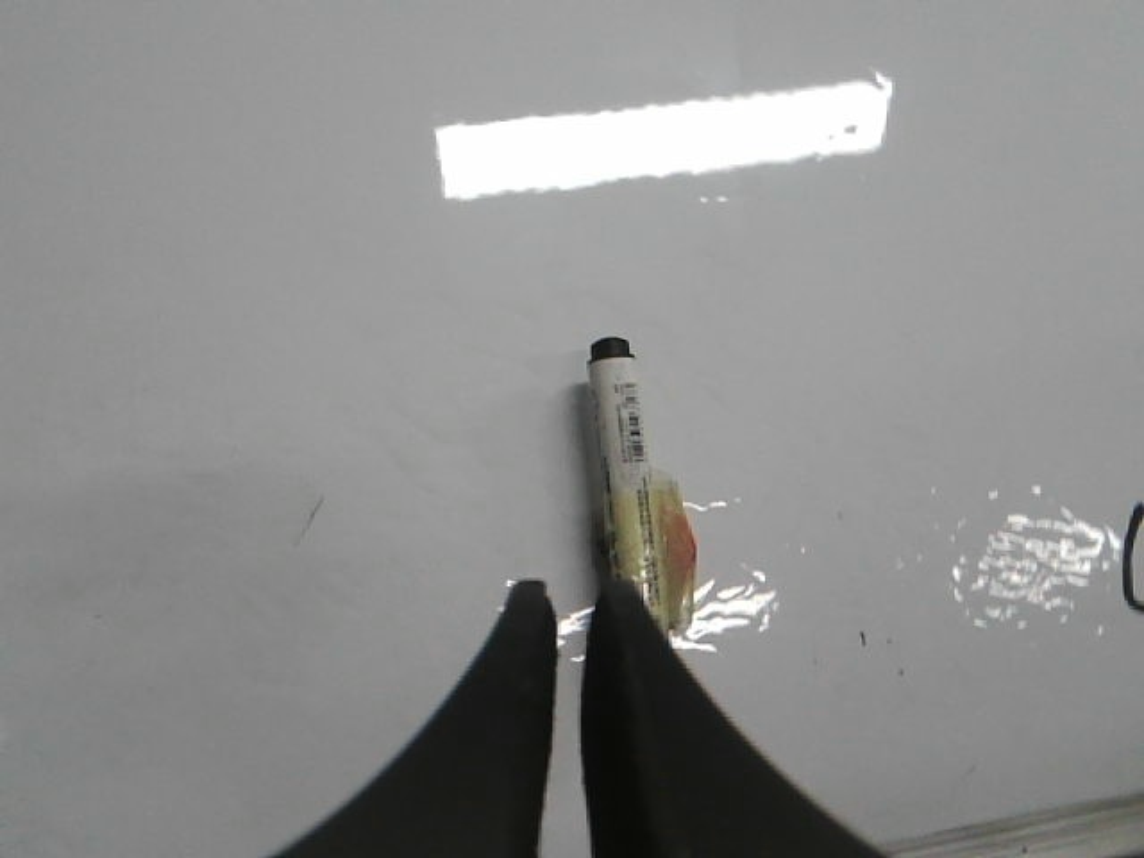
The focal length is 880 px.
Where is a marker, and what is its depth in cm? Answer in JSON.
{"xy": [649, 540], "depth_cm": 27.2}
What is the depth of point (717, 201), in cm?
32.0
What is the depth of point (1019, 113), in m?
0.34
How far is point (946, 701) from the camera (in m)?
0.30
